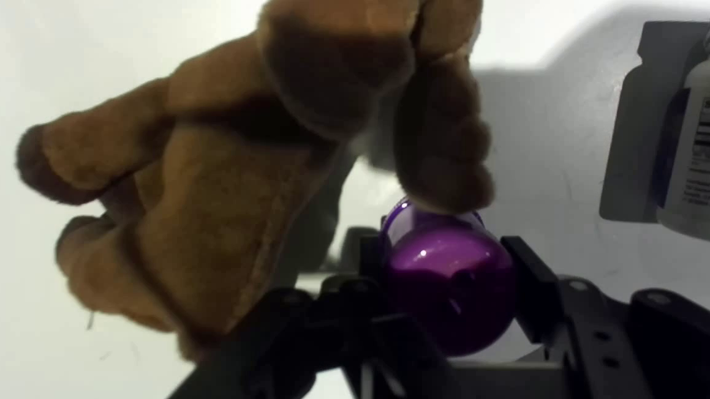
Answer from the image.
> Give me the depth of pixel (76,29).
0.199 m
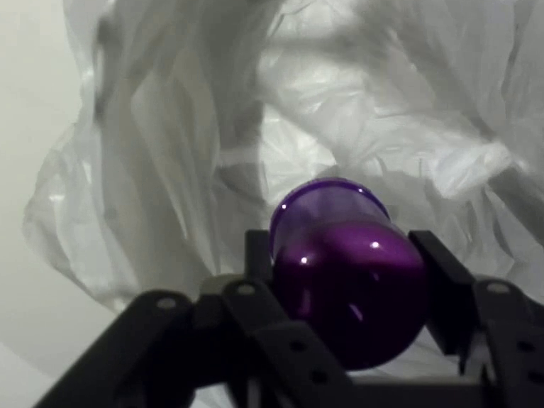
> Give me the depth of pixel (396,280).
0.146 m
